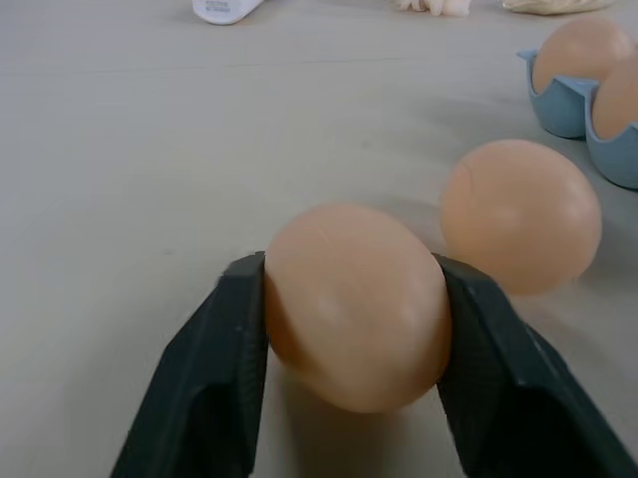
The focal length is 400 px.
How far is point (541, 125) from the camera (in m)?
0.199
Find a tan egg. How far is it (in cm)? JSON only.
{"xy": [357, 309], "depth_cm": 7.2}
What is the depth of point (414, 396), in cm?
7.5
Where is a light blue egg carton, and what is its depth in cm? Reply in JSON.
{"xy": [563, 107], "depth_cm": 17.8}
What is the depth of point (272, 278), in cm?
8.3
